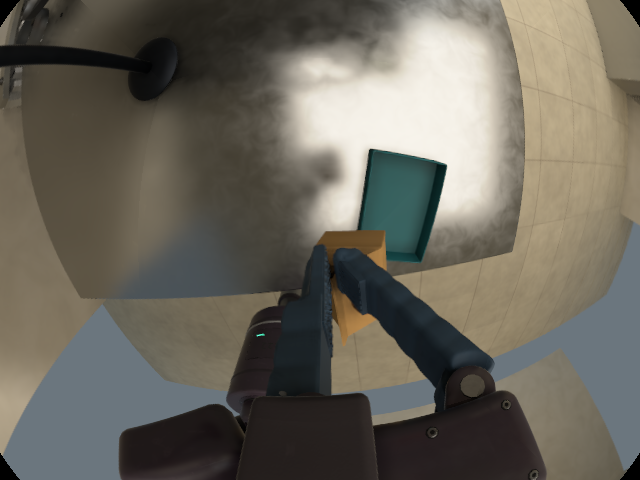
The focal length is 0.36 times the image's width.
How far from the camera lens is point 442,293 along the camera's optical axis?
180.6 cm

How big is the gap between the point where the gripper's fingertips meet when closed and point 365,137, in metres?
0.383

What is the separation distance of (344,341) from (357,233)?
0.113 metres

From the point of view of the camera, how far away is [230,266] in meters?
0.641

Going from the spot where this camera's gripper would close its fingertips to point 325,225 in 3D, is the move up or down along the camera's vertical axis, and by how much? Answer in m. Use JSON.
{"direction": "up", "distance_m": 0.055}

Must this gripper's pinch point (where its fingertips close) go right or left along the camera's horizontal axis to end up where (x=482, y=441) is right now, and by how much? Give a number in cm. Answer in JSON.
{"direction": "right", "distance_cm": 4.1}

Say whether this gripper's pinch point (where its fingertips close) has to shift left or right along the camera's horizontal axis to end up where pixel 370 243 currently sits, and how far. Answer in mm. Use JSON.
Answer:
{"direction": "right", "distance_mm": 41}

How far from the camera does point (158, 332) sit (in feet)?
7.289

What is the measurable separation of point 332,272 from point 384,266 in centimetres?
6.4

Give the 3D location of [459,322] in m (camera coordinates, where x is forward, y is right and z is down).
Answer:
(1.985, 1.437, 0.850)

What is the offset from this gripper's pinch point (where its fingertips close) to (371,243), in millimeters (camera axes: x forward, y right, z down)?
(17, 42, -15)

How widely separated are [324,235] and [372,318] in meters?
0.106

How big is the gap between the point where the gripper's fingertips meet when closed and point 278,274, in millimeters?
469

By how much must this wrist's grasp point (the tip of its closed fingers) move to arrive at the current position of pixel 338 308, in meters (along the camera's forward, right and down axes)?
(-0.007, 0.008, 0.041)

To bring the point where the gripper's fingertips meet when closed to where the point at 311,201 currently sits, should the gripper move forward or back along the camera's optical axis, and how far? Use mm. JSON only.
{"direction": "forward", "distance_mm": 348}

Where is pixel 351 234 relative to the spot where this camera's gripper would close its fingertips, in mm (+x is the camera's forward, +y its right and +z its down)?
(41, 26, -24)

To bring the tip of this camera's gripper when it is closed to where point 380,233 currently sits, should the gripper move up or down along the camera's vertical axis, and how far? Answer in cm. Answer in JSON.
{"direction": "up", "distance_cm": 2.5}

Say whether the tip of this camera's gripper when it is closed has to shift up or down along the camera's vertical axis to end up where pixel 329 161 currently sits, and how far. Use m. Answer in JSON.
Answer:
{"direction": "up", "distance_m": 0.197}

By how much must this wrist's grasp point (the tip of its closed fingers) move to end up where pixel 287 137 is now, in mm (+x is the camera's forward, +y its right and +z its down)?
(281, -81, -249)

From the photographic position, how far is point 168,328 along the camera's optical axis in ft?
7.080
